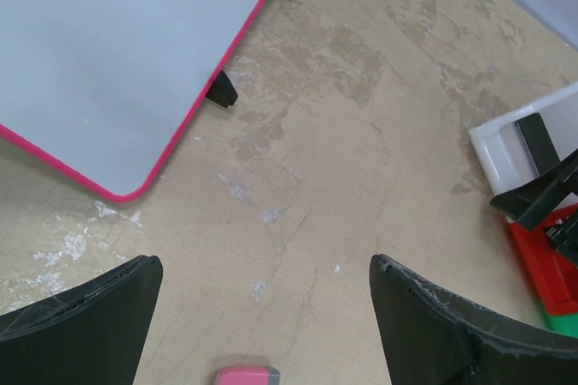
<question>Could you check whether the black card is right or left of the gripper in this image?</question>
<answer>right</answer>
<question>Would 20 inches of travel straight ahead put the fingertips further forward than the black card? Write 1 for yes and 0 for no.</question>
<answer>1</answer>
